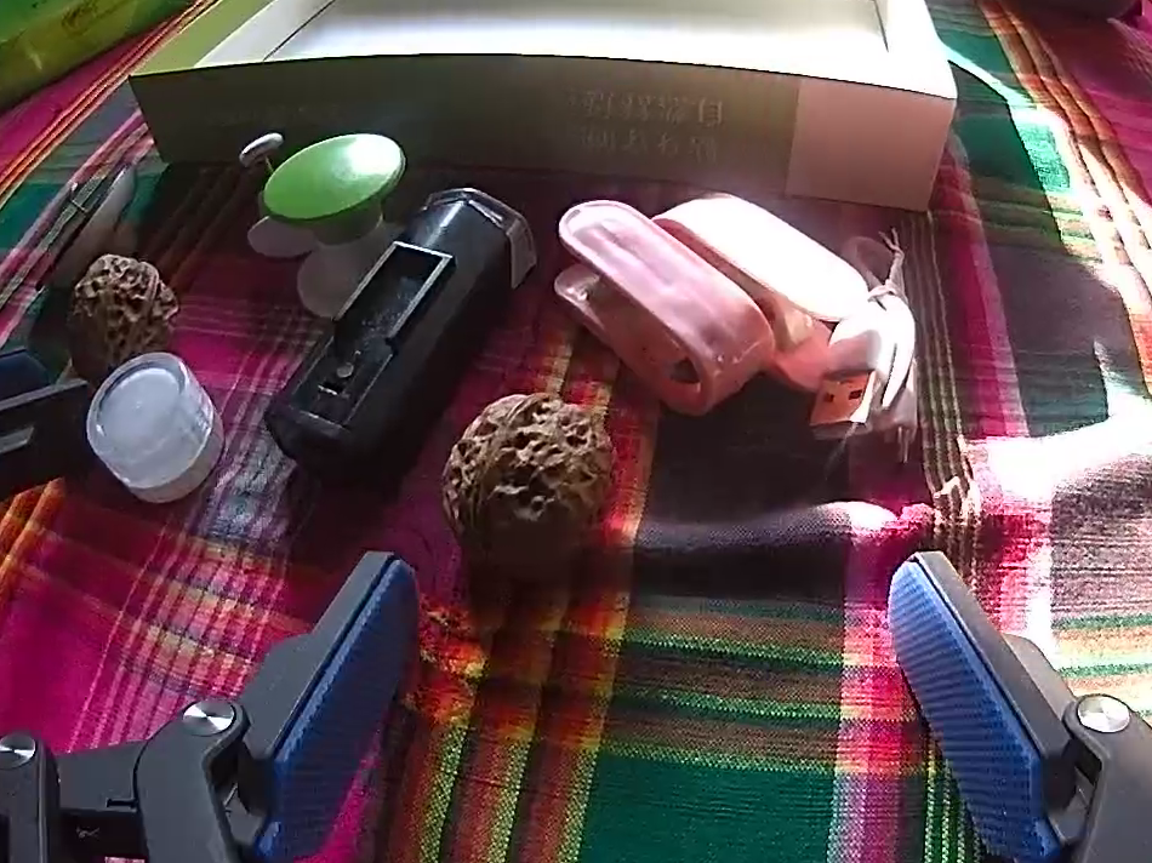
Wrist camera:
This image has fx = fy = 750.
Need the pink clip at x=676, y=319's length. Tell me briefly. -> 49 millimeters.
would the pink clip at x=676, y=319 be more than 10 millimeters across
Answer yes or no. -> yes
